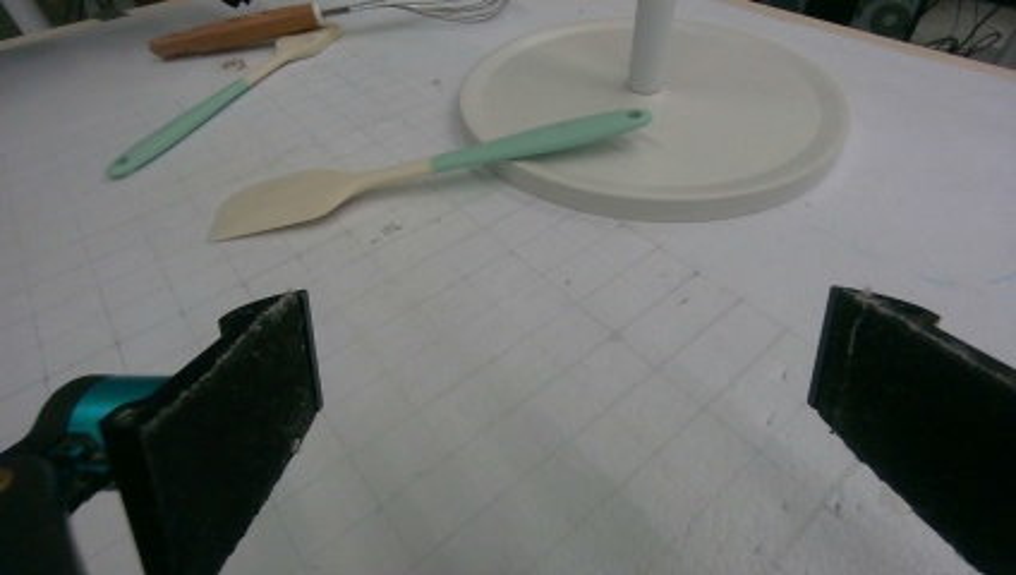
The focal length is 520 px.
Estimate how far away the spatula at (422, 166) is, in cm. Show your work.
True size ≈ 20.6 cm
Edge pixels: (216, 218), (644, 111)
Size in the image = √((644 - 216)² + (218 - 111)²) = 441 px
Depth = focal length · true size / size in the image = 520 · 20.6 / 441 = 24.3 cm
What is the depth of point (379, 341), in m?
0.19
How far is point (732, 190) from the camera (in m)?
0.22
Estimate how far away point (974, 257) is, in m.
0.20
